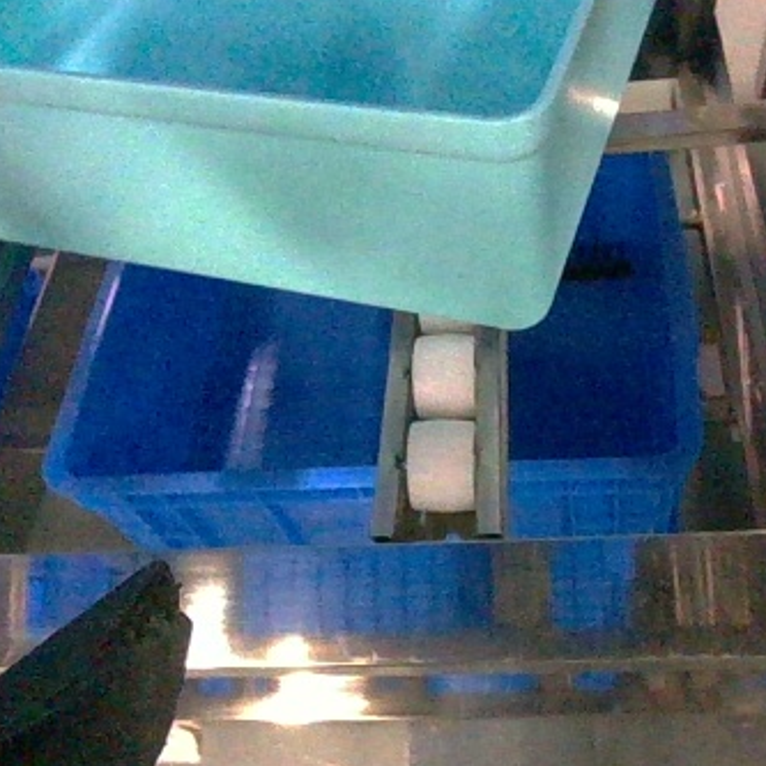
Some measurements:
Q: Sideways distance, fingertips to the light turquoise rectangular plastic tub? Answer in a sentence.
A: The left/right gap between the gripper fingers and the light turquoise rectangular plastic tub measures 3.8 inches left.
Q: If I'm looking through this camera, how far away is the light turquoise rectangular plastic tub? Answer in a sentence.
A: The light turquoise rectangular plastic tub sits 17.8 inches from the camera.
